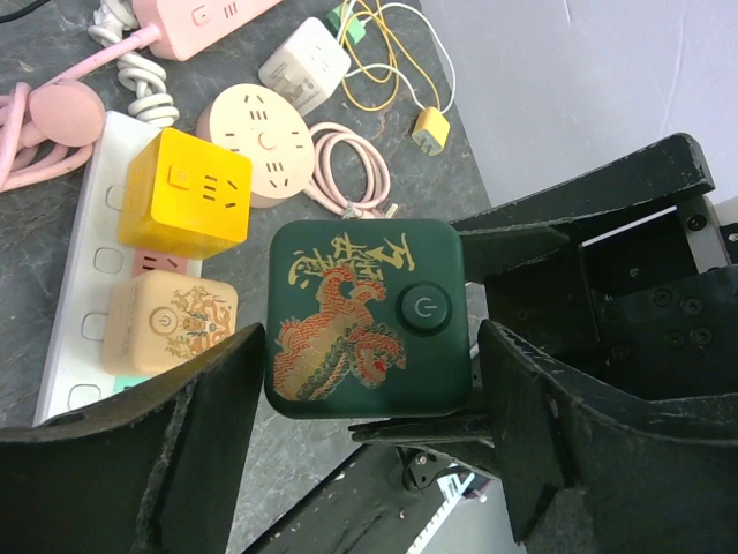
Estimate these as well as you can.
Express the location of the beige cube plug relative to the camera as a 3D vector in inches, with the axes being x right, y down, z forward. (-4.4, 0.8, 9.4)
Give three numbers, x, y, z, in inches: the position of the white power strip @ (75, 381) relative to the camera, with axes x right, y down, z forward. (-6.8, 2.3, 10.1)
